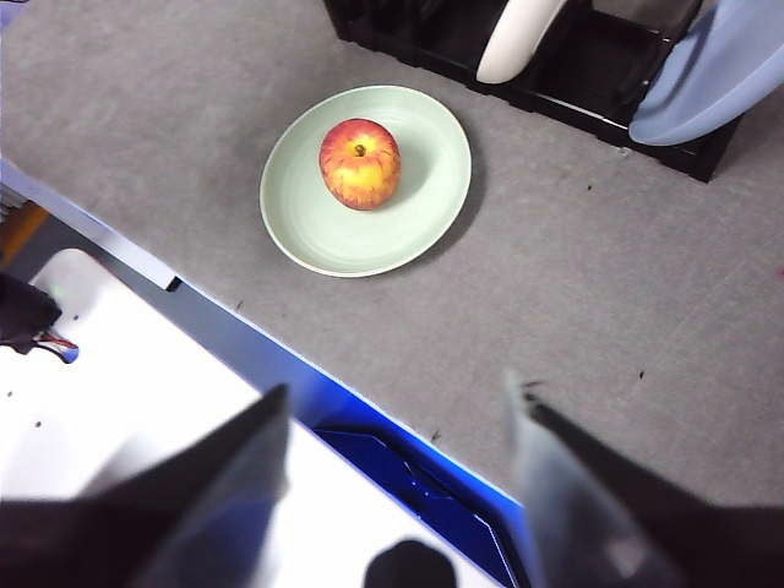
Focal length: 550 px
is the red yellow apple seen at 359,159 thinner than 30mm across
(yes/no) no
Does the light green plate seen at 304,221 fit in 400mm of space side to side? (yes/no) yes
